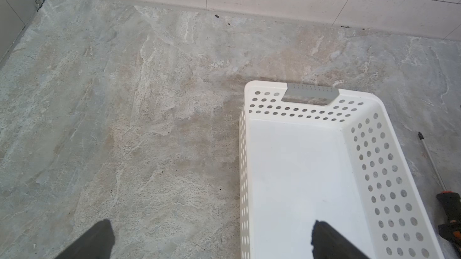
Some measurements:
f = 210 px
Input: For alignment with the screwdriver at pixel <448, 197>, would you move the gripper left or right?
Output: Right.
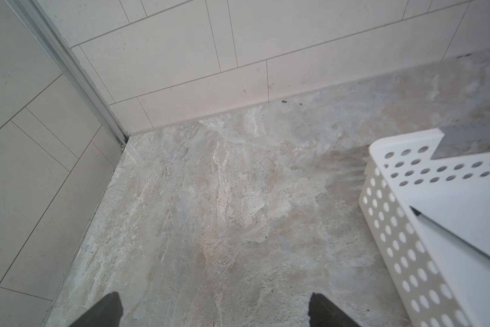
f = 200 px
Input: For alignment with the white perforated plastic bin at pixel <453, 289>, would you move the gripper left or right?
Output: Right.
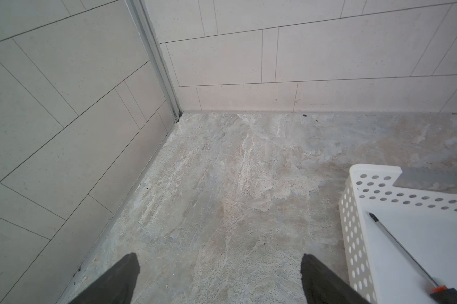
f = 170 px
Input: For alignment with the white perforated plastic bin at pixel <421, 227>, would you move the gripper left or right?
Output: Right.
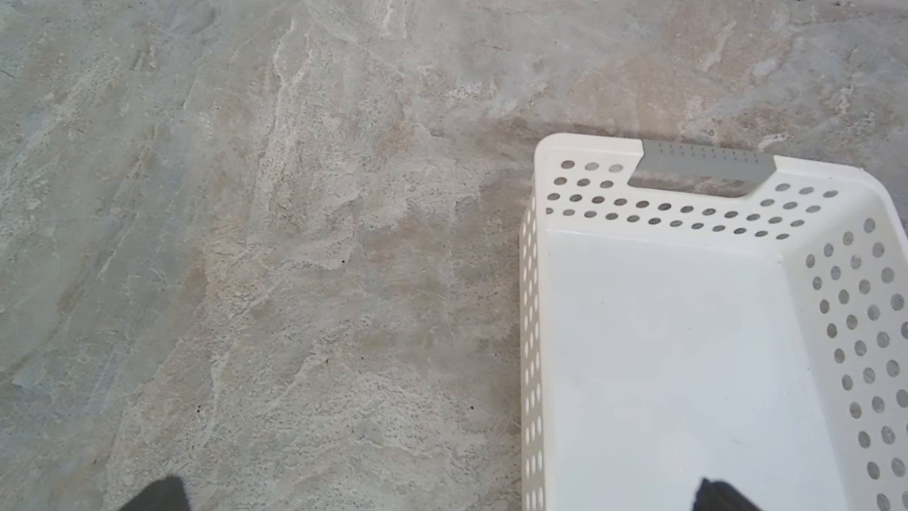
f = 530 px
Input: For alignment with the white perforated plastic bin at pixel <734, 345>, would you move the gripper left or right?
Output: Right.
